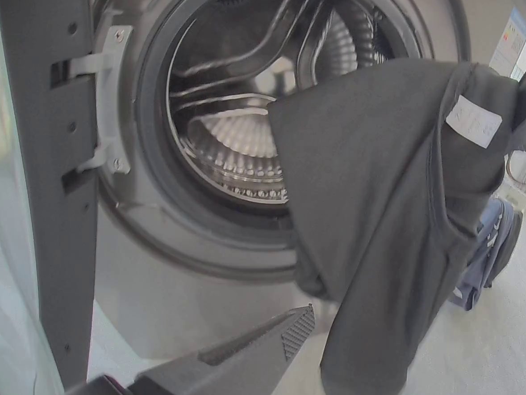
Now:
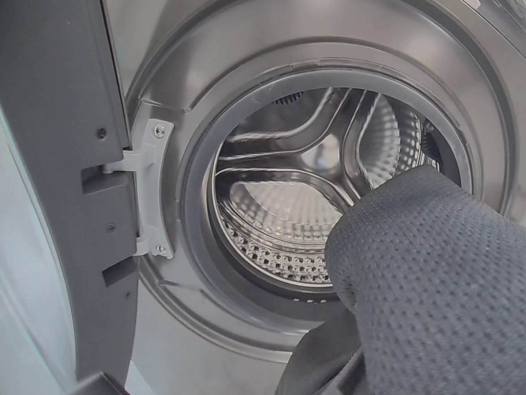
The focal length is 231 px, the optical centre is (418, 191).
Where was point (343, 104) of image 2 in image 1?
[295, 24]
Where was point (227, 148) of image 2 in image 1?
[181, 83]
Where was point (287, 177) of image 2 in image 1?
[242, 104]
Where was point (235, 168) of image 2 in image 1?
[190, 103]
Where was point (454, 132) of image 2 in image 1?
[402, 18]
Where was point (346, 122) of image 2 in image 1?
[300, 43]
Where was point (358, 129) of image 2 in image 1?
[312, 51]
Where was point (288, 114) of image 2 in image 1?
[240, 45]
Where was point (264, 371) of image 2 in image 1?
[236, 298]
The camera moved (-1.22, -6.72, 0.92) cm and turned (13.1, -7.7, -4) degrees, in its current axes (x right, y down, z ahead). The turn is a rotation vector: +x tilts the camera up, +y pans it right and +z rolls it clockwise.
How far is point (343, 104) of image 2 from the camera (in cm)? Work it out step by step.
Match in image 1: (295, 24)
Lens distortion: too large to triangulate
Estimated depth ~ 43.2 cm
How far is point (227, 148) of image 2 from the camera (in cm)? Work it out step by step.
Match in image 1: (181, 83)
Lens distortion: too large to triangulate
Estimated depth ~ 37.3 cm
